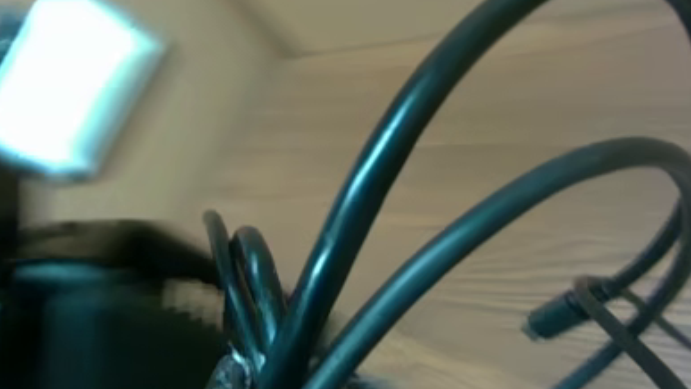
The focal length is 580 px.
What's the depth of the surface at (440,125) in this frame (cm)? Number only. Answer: 65.9
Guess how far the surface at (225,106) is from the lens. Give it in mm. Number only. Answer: 957
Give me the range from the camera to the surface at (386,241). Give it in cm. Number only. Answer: 61.2
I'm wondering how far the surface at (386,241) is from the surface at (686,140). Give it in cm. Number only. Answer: 27.9
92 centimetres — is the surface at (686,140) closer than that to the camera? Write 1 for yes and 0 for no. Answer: 1
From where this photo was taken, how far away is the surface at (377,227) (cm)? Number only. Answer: 63.2
